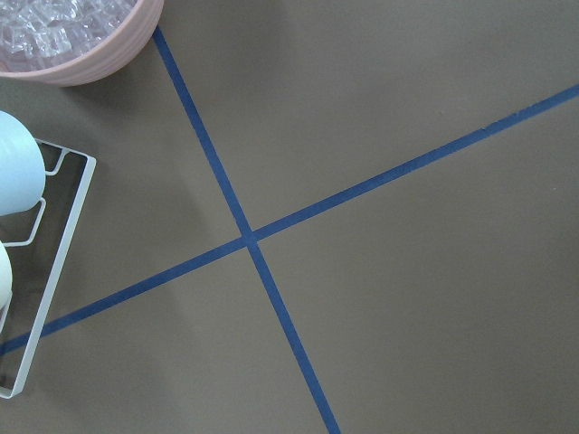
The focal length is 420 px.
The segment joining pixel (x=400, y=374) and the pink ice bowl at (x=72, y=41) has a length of 0.40 meters.
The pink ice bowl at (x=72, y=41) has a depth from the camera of 0.36 meters.
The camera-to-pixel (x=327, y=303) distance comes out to 0.38 meters.
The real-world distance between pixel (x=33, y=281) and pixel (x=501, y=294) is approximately 0.42 meters.
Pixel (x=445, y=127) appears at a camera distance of 0.38 meters.
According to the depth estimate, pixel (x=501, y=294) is 0.37 meters from the camera.
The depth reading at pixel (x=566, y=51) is 0.38 meters.
